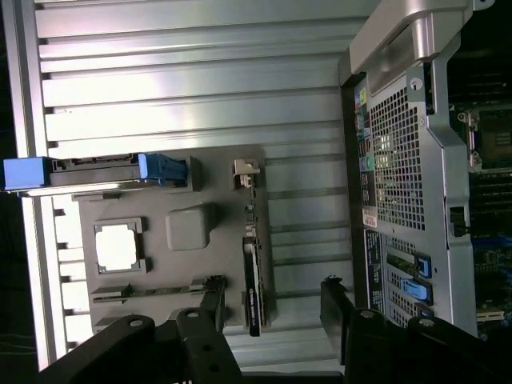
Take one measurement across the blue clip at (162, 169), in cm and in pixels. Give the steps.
Actual size: about 2.3 cm
Edge pixels: (162, 154), (162, 184)
Size in pixels = 184 - 154 = 30 px
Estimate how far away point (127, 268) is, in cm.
35.0
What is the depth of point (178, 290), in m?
0.351
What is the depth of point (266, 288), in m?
0.369
